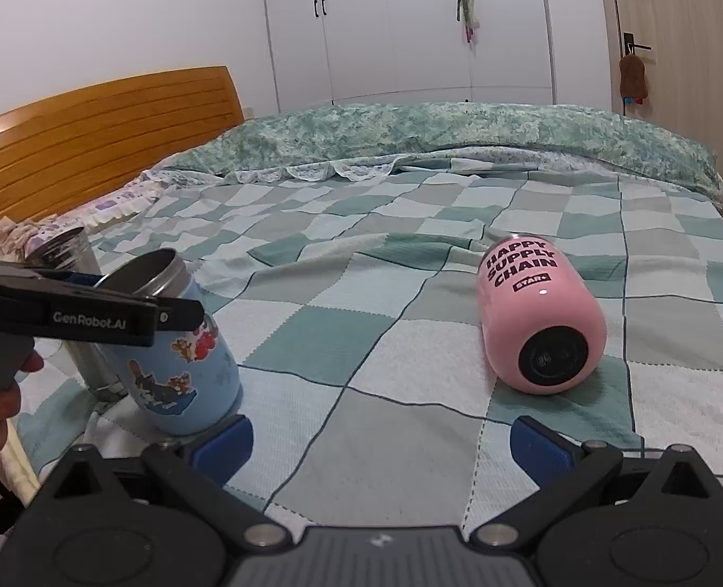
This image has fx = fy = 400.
Point 118,205 — depth? Report lengths in cm. Leave out the unit.
=> 106.8
Figure out whether point 295,102 or the checked blanket located at 409,281 is nearer the camera.
=> checked blanket located at 409,281
Where in the image do you see the wooden headboard, and how far from the camera (in cm)?
=> 95,143, 127.9 centimetres
Is it the case that point 325,83 lies farther from the camera than the pink cup located at 539,313?
=> yes
Find the blue cup and give the pixel.
=> 174,356
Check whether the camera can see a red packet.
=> no
